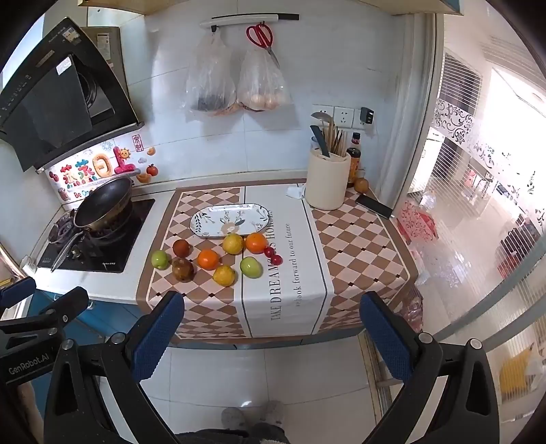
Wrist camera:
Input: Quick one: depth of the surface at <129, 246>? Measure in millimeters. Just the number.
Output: 659
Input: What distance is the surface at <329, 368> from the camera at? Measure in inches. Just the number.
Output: 40.4
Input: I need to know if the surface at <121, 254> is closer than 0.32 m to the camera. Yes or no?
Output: no
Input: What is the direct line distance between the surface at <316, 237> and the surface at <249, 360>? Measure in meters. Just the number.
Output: 0.875
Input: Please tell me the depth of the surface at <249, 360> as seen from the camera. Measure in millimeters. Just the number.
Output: 1069
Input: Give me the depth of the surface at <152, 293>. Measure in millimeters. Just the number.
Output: 538
